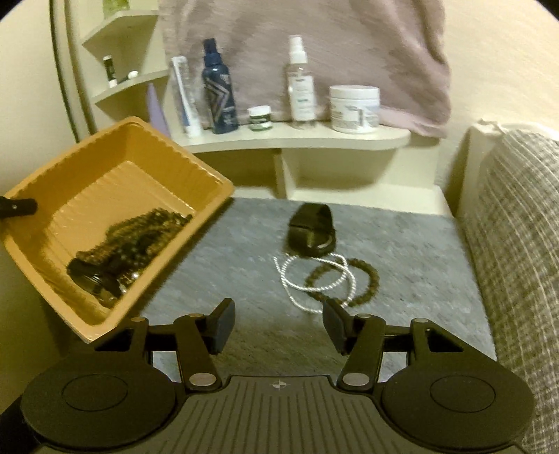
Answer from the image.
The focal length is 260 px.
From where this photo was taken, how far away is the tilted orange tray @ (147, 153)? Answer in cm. 35.6 cm
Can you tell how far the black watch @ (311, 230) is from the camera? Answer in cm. 25.0 cm
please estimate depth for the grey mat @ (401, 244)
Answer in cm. 27.2 cm
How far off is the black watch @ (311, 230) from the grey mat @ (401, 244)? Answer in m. 0.110 m
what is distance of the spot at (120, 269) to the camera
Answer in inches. 9.9 in
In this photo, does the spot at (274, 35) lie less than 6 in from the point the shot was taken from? no
